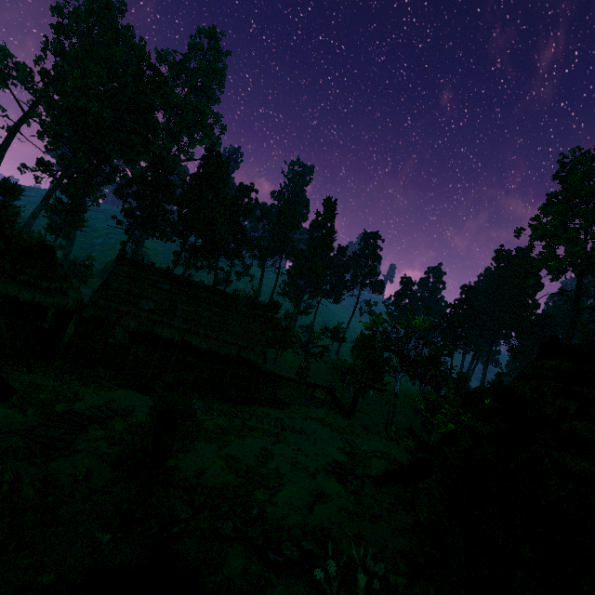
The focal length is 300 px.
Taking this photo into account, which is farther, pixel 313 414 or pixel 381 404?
pixel 381 404

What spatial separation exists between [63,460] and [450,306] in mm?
65077

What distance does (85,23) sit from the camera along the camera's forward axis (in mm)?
54875

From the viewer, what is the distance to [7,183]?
120 ft

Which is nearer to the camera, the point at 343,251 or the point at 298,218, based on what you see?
the point at 343,251

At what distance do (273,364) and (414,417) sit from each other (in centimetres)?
2264

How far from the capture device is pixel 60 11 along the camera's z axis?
5194cm

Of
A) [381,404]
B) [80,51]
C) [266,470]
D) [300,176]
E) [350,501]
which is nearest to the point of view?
[350,501]

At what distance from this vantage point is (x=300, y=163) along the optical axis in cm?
7256

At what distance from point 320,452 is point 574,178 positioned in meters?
68.6

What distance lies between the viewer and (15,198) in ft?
121

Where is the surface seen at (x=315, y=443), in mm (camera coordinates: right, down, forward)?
(1054, 8513, 17297)

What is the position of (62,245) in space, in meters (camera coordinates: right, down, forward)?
(-46.14, -10.14, 58.47)

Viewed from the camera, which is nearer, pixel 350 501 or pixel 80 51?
pixel 350 501

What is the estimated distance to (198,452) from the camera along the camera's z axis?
12430 millimetres

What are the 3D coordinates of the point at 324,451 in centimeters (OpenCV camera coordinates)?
(152, 853, 1648)

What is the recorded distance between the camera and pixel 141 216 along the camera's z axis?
4522 cm

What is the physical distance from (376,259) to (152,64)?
52274 millimetres

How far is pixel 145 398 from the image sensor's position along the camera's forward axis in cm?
1617

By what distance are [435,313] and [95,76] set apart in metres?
80.2

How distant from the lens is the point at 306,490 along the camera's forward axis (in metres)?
11.8

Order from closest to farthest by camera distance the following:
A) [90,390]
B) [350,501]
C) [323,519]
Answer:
[323,519], [350,501], [90,390]

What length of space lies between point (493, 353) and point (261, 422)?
2695 inches
